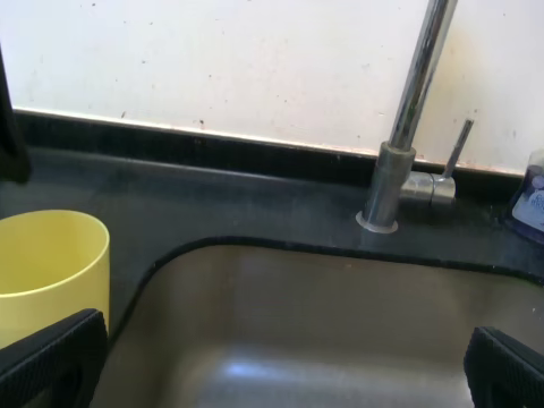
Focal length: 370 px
So how far away from us is the spot at (271, 121) in this picture? No need to be exact. Say it as you would aloud. Forty-six centimetres
Along the viewing direction, how far away is the spot at (39, 387)? No need to be exact. Say it as you would aloud. Seven centimetres
What depth does the camera see the spot at (416, 239) at? No need to be exact. Say it as you would aloud. Thirty-nine centimetres
In terms of distance from the camera, by what margin does the spot at (371, 150) exceed the spot at (243, 305)? No need to be exact. Say it as you would aloud. Seven centimetres
What distance is there between the spot at (39, 387) and the spot at (243, 305)? No need to be exact. Say it as you would aloud. Thirty-three centimetres
How far off is the spot at (270, 356) from whoever took this picture? No need to be exact. Say it as you would aloud. Forty-two centimetres
How far from the camera would you say the spot at (358, 358) is? No need to be exact. Say it as you would aloud. Forty-two centimetres
